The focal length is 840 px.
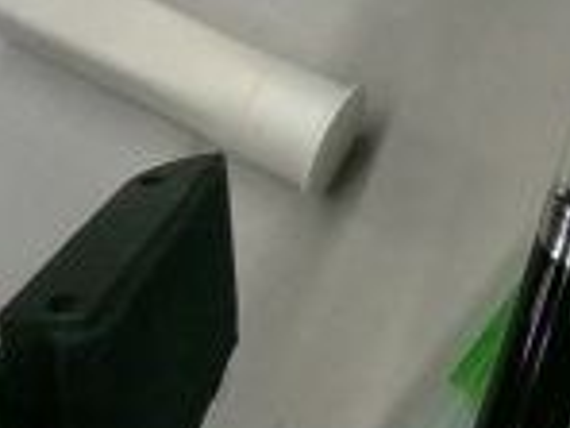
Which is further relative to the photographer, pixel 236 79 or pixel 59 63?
pixel 59 63

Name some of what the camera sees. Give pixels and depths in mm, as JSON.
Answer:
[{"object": "black pen", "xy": [568, 264], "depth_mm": 103}]

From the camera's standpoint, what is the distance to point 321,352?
0.611ft

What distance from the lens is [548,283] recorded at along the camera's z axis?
0.103 m

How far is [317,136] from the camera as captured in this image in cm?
17.3

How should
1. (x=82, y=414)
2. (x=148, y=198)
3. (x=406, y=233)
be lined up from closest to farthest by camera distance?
(x=82, y=414), (x=148, y=198), (x=406, y=233)

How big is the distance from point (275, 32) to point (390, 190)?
50 millimetres

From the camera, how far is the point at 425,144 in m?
0.197

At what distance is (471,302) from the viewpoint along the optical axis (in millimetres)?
185

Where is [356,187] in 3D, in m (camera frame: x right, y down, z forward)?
(0.017, -0.006, 0.196)

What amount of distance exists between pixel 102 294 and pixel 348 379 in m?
0.118

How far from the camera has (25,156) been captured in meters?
0.206

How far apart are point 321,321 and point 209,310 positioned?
95mm

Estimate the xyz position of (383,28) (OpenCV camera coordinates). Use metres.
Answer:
(0.025, -0.046, 0.206)

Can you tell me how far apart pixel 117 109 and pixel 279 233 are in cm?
5.0

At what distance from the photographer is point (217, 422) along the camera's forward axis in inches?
7.28

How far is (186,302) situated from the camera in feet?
0.288

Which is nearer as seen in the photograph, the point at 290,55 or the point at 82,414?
the point at 82,414
